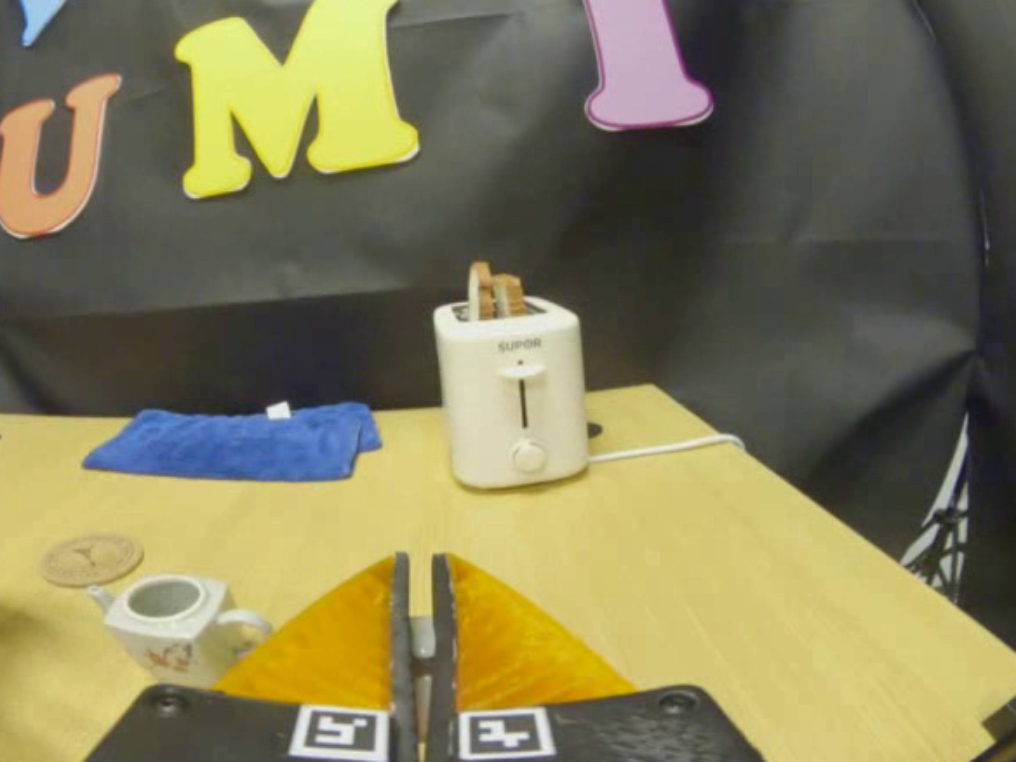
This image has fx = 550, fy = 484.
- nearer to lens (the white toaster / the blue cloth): The white toaster.
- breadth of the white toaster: 4.7 inches.
